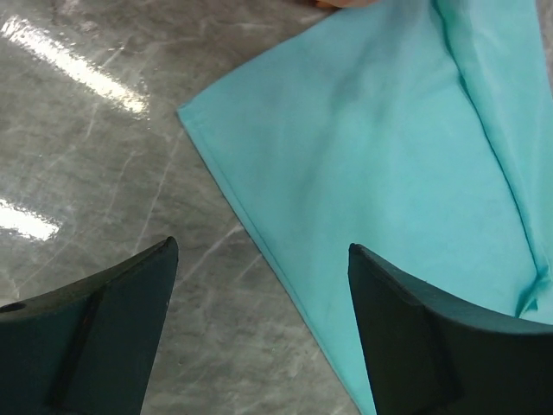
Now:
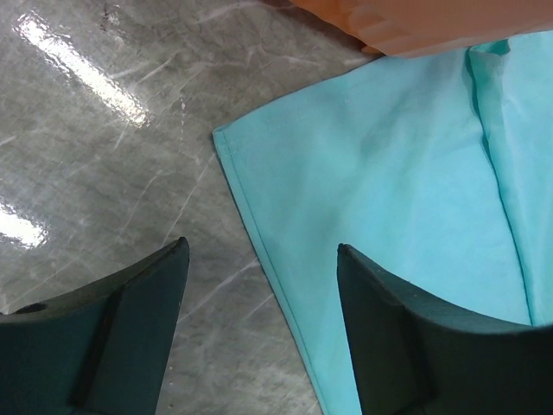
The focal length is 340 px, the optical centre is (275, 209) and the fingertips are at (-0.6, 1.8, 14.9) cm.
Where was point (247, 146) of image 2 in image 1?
[213, 118]
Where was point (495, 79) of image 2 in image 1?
[462, 16]
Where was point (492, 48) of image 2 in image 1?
out of view
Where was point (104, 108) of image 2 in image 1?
[70, 100]
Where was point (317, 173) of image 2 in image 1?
[287, 135]
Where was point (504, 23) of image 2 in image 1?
out of view
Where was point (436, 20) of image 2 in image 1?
out of view
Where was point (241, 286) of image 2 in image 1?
[229, 250]
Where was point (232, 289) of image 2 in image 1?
[221, 253]
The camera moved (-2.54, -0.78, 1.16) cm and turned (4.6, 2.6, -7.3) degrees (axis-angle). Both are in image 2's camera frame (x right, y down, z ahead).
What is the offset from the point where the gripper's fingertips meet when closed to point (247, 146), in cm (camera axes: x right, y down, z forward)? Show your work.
Same point in image 1: (213, 118)
Lens distortion: small
Without the rotation = (213, 118) rotated by (-4.6, -2.6, 7.3) degrees = (209, 138)
Disparity in x = 209 − 247 = -38 px
Pixels from centre = 209 − 275 = -66 px
Depth = (focal length × move right − pixels from centre × move ahead) ÷ disparity = (340 × (-2.54) − (-66) × 1.16) ÷ (-38) = (-863.6 − (-76.56)) ÷ (-38) = -787.04 ÷ (-38) = 20.7 cm
Right of the camera = (x − centre x) × depth ÷ focal length = (247 − 275) × 20.7 ÷ 340 = -1.7 cm
Down from the camera = (y − centre y) × depth ÷ focal length = (146 − 209) × 20.7 ÷ 340 = -3.8 cm
From the fingertips = (right, down, depth) − fingertips = (-1.7, -3.8, 20.7) − (-0.6, 1.8, 14.9) = (-1.1, -5.6, 5.8) cm
Would closing now pinch that exact spot? no
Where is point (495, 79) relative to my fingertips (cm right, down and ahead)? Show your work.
Same point in image 1: (462, 16)
Lens distortion: small
Without the rotation = (462, 16) rotated by (-4.6, -2.6, 7.3) degrees = (456, 77)
Disparity in x = 456 − 495 = -39 px
Pixels from centre = 456 − 275 = 181 px
Depth = (focal length × move right − pixels from centre × move ahead) ÷ disparity = (340 × (-2.54) − 181 × 1.16) ÷ (-39) = (-863.6 − 209.96) ÷ (-39) = -1073.56 ÷ (-39) = 27.5 cm
Right of the camera ≈ 18.1 cm
Down from the camera ≈ -10.6 cm
From the fingertips = (right, down, depth) − fingertips = (18.1, -10.6, 27.5) − (-0.6, 1.8, 14.9) = (18.7, -12.4, 12.6) cm
Would closing now pinch that exact spot? no
